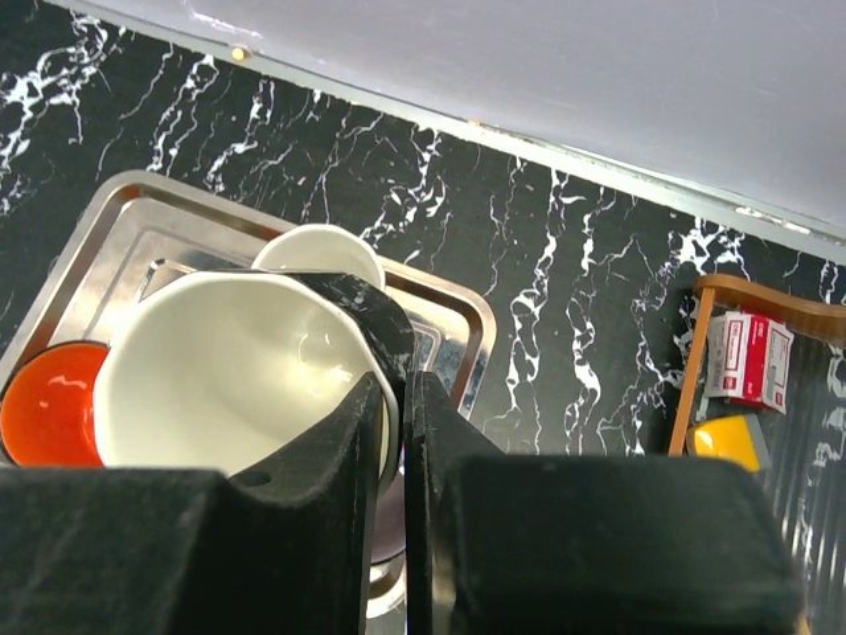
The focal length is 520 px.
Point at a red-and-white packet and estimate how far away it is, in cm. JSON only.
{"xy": [747, 343], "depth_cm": 40.5}
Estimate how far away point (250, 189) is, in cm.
44.6
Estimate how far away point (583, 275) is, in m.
0.449
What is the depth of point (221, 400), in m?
0.166
